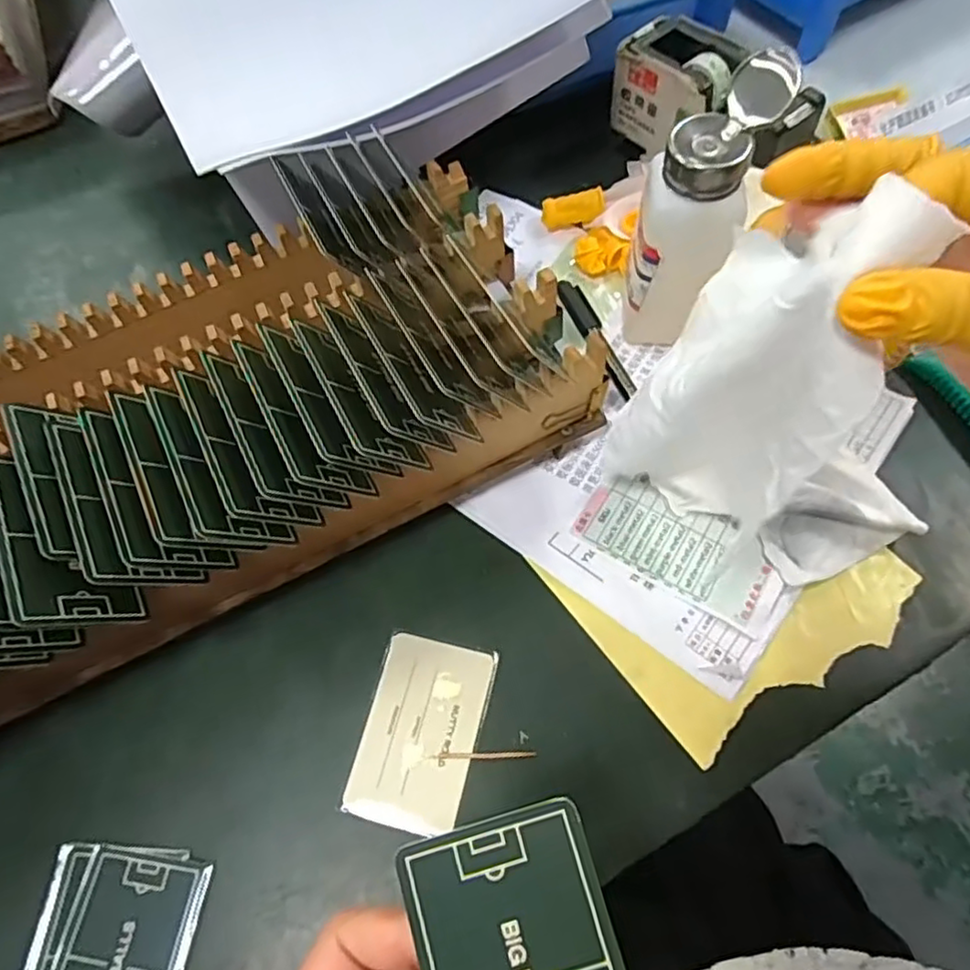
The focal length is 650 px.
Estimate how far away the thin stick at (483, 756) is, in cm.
31.2
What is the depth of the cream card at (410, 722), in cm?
31.8
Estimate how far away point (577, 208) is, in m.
0.451
